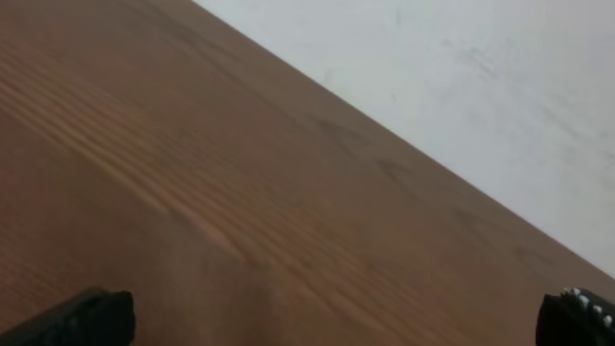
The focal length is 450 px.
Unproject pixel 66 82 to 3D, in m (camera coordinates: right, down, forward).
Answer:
(-0.188, -0.071, 0.361)

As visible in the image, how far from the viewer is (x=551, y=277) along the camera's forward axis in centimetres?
54.6

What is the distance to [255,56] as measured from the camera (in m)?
0.568

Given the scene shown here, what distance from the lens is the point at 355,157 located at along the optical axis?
51.0 cm

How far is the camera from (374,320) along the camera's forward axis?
34.2cm

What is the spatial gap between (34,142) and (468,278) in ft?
1.278

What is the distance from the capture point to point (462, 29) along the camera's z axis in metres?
0.543

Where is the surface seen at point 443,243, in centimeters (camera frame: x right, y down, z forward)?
(14.3, 7.5, 47.1)

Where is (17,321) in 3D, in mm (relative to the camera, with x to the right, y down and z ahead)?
(-137, 70, 225)

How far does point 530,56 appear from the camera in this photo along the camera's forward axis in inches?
21.27

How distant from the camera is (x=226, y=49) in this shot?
0.540 m

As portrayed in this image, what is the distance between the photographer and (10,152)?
0.290m

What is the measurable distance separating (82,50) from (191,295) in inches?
9.86

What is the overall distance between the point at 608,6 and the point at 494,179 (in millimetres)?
258

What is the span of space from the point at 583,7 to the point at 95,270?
0.566 metres

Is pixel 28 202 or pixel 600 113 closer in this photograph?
pixel 28 202

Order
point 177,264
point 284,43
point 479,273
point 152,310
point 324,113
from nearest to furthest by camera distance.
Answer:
point 152,310 < point 177,264 < point 479,273 < point 324,113 < point 284,43

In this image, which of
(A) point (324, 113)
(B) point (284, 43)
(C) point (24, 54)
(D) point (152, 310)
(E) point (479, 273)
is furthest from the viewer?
(B) point (284, 43)

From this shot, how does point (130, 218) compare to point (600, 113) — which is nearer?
point (130, 218)

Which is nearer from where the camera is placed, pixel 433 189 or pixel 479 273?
pixel 479 273

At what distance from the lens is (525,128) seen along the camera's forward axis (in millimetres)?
581

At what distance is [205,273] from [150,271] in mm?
34

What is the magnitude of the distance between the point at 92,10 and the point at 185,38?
0.313 ft
